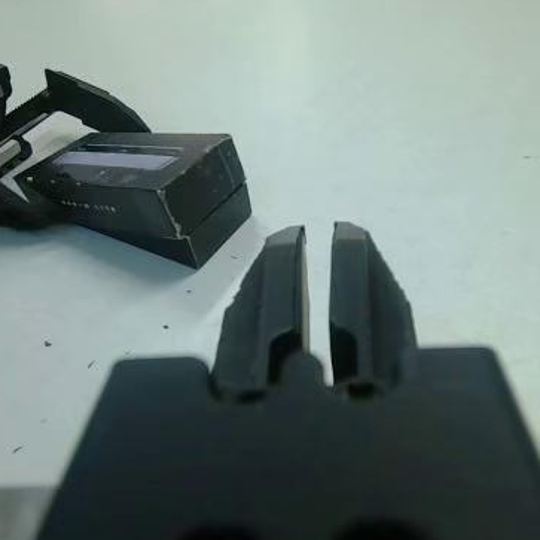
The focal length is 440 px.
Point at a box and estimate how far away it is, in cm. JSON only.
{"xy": [168, 194], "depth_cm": 18.0}
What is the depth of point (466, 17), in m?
0.45
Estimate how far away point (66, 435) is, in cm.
14.8
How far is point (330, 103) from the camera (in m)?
0.31
